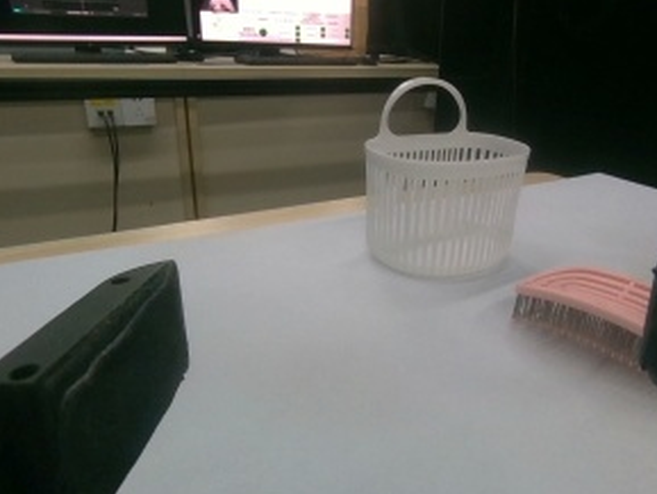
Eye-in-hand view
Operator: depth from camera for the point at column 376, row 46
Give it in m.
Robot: From the viewpoint of this photo, the point at column 376, row 46 is 1.963 meters away.
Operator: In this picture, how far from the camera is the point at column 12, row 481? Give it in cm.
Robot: Looking through the camera, the point at column 12, row 481 is about 5.9 centimeters away.
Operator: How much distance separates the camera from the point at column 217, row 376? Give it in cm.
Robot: Along the camera's viewing axis, the point at column 217, row 376 is 27.3 centimeters out.
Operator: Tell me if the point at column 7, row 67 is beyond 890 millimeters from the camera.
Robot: Yep
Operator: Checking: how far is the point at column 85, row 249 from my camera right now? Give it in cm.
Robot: The point at column 85, row 249 is at a depth of 48.4 centimeters.
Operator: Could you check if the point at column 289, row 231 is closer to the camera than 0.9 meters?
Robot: Yep
